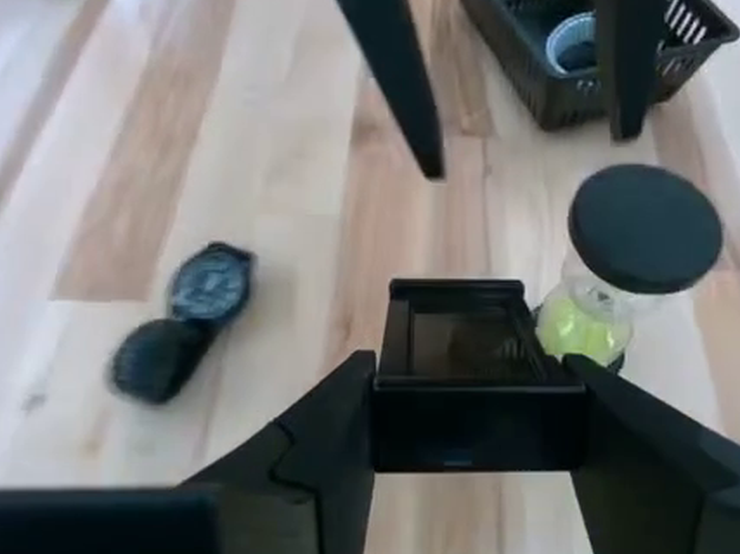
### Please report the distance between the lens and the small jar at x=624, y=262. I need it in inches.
Approximately 6.3 inches.

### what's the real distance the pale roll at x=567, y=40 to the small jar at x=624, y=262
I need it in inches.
8.8 inches

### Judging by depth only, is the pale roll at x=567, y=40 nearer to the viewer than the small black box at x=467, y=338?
No.

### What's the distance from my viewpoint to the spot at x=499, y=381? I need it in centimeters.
I'd say 9.3 centimeters.

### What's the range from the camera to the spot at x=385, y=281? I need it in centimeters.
That's 27.5 centimeters.

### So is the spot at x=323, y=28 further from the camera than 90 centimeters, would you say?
No.

